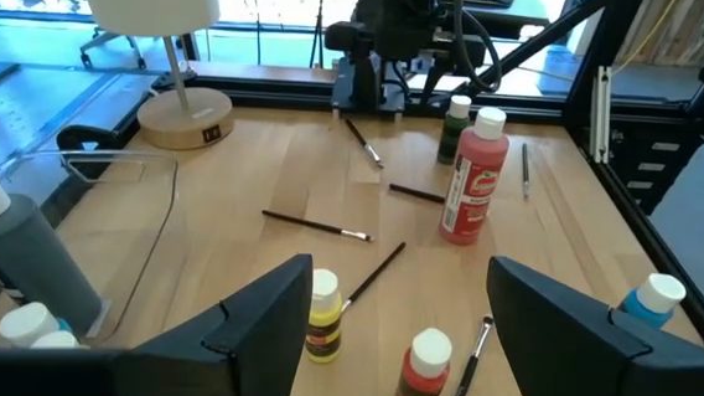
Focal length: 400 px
With the gripper as reference, the cap at 430,349 sits to the right.
To line the gripper up with the small blue paint bottle at 651,302, it needs to move two hundred twenty-seven millimetres right.
You point straight at the yellow bottle at 324,335 after moving forty-two millimetres left and one hundred sixty-one millimetres down.
